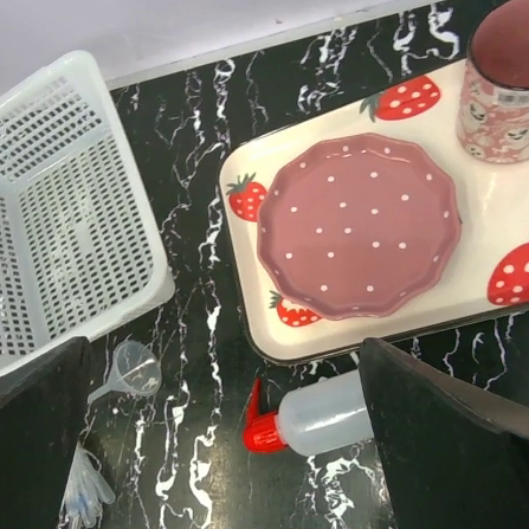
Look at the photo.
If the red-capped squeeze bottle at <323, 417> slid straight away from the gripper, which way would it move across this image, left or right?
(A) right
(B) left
A
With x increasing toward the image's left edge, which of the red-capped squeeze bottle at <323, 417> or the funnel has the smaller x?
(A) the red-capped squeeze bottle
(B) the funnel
A
